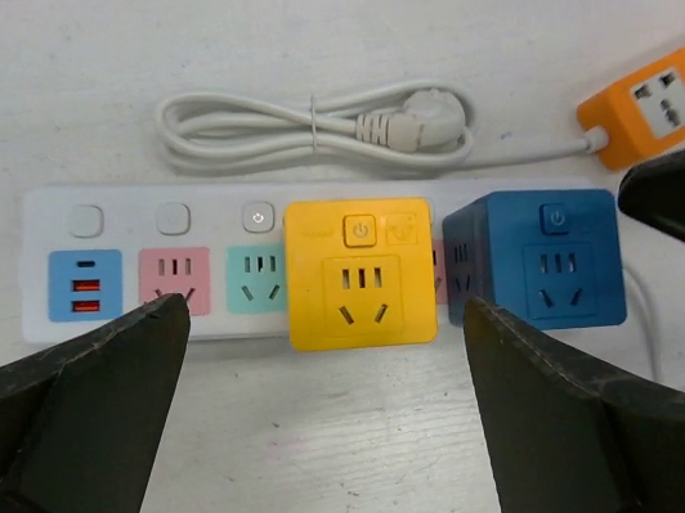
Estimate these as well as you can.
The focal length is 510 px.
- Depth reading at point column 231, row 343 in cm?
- Point column 231, row 343 is at a depth of 27.8 centimetres.
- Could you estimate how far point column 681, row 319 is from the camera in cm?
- Point column 681, row 319 sits 31.0 centimetres from the camera.
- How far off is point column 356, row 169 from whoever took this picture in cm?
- From where the picture was taken, point column 356, row 169 is about 29.5 centimetres away.
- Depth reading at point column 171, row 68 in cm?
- Measured from the camera, point column 171, row 68 is 28.9 centimetres away.
